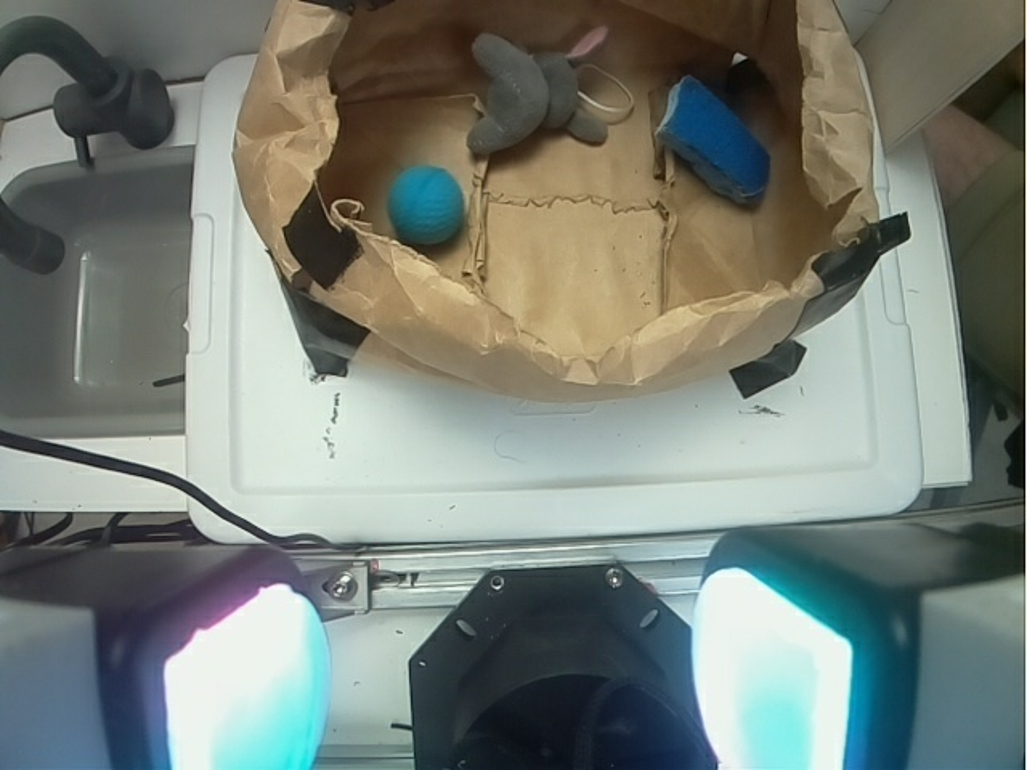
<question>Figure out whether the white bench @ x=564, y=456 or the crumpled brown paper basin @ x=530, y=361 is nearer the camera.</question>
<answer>the crumpled brown paper basin</answer>
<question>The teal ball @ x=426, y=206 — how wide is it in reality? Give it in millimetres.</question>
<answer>42 mm</answer>
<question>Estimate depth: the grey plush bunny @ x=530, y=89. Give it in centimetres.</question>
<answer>27.0 cm</answer>
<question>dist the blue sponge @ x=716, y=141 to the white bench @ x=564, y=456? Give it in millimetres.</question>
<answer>185 mm</answer>
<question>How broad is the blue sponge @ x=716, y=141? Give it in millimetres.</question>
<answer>33 mm</answer>
